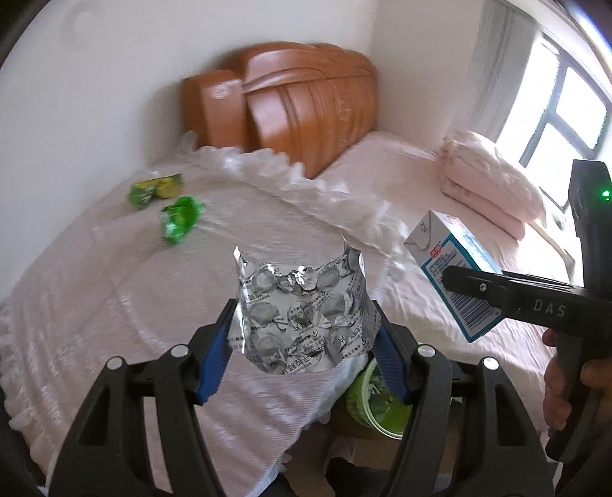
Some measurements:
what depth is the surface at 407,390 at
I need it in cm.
Around 6 cm
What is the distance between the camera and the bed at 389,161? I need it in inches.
Around 48 in
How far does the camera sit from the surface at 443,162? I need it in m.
Around 1.18 m
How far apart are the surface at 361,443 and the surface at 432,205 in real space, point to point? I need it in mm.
Around 1144 mm
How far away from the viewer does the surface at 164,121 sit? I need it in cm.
Around 45 cm
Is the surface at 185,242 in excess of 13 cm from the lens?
Yes
